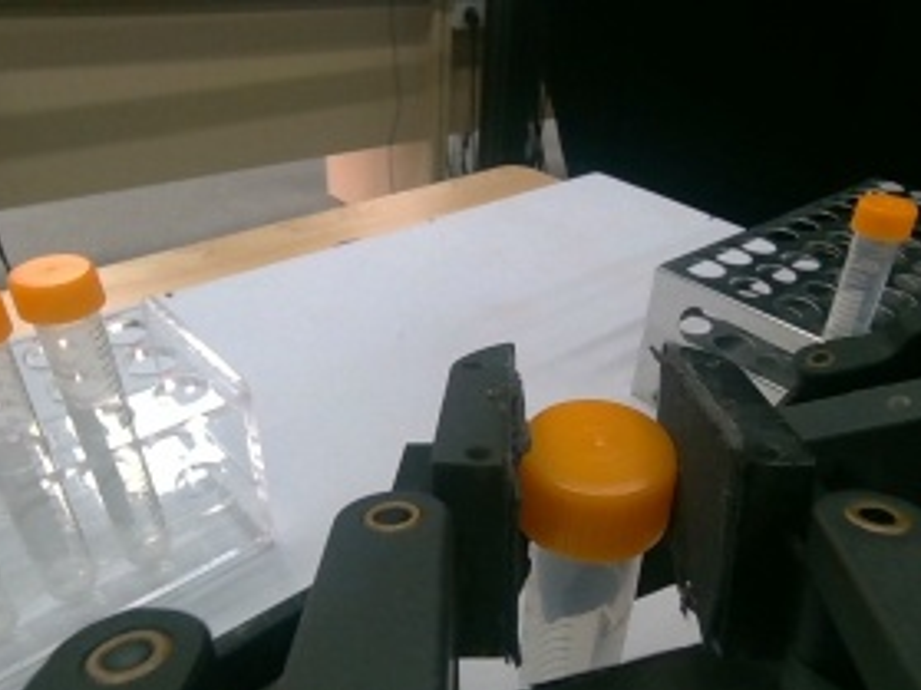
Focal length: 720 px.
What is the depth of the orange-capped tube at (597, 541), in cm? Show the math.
True size ≈ 1.6 cm
Opposite edges: (533, 541), (655, 541)
Size in the image = 655 − 533 = 122 px
Distance = focal length × true size / size in the image = 720 × 1.6 / 122 = 9.4 cm
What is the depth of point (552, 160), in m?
1.661
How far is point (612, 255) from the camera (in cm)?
51.4
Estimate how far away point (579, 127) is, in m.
1.499
